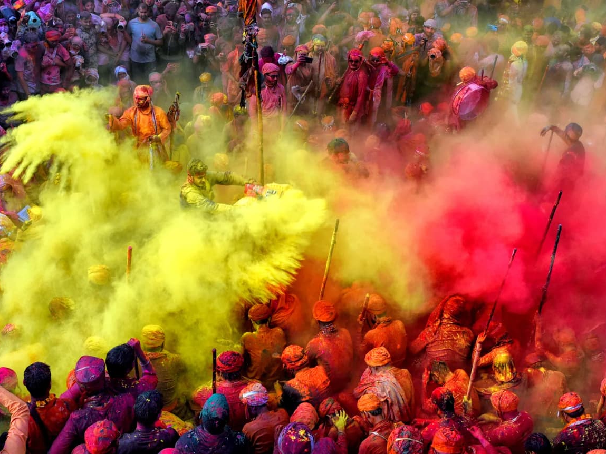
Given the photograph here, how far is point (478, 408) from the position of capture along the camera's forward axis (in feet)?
20.6

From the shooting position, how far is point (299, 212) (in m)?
7.99

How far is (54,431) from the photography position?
5.26 meters

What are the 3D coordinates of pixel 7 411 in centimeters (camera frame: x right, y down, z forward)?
(-261, 163, 549)

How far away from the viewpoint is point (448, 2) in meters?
15.5

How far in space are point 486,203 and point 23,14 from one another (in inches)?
374

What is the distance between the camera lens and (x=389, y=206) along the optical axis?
29.8 ft

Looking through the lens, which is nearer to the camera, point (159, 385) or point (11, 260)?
point (159, 385)

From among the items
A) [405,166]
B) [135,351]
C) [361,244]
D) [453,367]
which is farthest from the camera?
[405,166]

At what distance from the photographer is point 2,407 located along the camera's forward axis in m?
5.51

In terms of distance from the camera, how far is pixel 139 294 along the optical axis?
7577mm

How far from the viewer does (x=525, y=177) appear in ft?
35.5

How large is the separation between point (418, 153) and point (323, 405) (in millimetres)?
6050

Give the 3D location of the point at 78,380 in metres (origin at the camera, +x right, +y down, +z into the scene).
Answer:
(-1.93, 1.32, 5.33)

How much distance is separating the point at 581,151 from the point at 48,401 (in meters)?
8.07

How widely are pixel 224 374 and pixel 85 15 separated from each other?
987 centimetres

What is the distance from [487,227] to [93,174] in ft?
18.5

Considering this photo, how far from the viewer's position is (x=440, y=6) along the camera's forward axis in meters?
15.3

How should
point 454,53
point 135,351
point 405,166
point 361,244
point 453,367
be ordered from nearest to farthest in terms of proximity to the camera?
point 135,351 < point 453,367 < point 361,244 < point 405,166 < point 454,53

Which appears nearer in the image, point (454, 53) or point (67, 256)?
point (67, 256)

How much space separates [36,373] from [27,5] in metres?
10.0

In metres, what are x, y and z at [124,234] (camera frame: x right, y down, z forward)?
(-2.47, 0.11, 8.60)

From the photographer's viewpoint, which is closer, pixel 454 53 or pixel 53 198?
pixel 53 198
